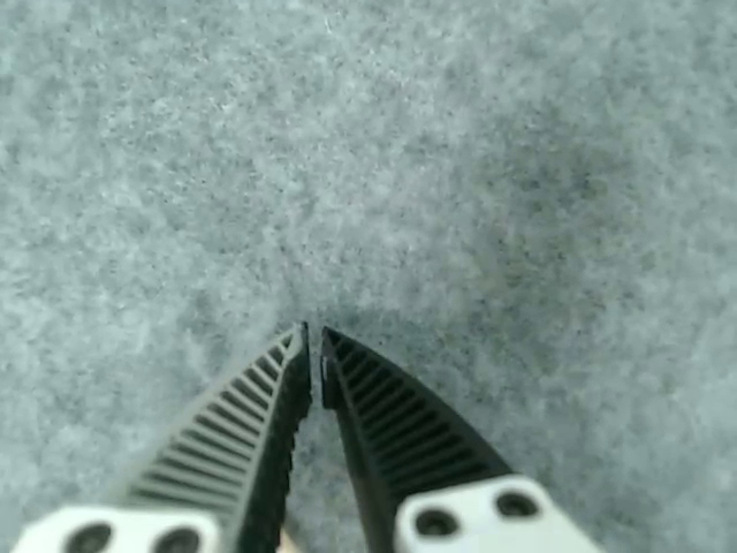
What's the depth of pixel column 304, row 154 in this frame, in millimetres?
126 mm
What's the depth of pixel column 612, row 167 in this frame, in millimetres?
137 mm
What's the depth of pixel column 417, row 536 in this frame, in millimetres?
69 mm
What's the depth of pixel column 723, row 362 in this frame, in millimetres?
144 mm
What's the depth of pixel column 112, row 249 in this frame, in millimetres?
122 mm
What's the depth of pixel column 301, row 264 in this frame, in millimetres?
127 mm
